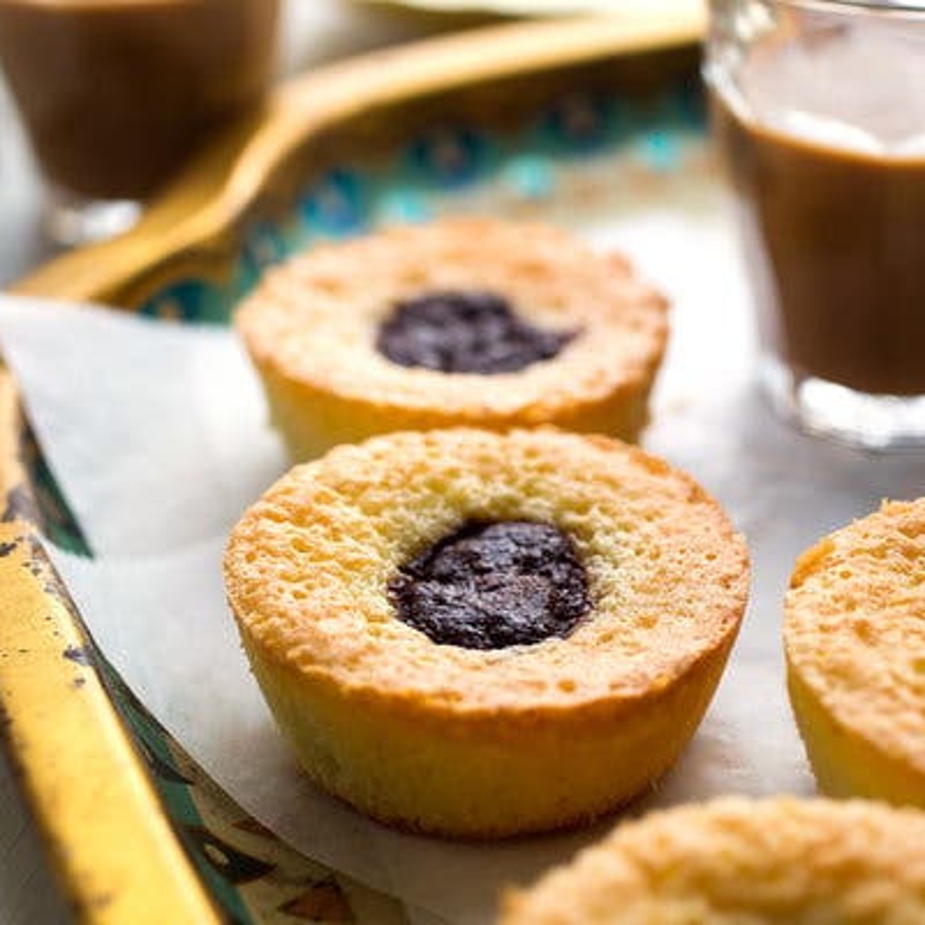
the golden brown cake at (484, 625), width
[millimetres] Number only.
72
